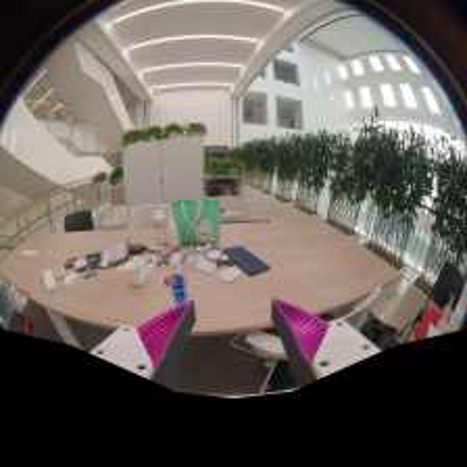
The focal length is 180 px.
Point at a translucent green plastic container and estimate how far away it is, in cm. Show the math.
Position in the image: (197, 219)
Endpoints: (176, 220), (219, 220)
Span in the image = 219 − 176 = 43 px
Actual span ≈ 26.8 cm
Depth = focal length × actual span / span in the image = 180 × 26.8 / 43 = 112.2 cm
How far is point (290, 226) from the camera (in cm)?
146.1
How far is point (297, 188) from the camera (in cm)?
347.4
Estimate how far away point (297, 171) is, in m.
3.380
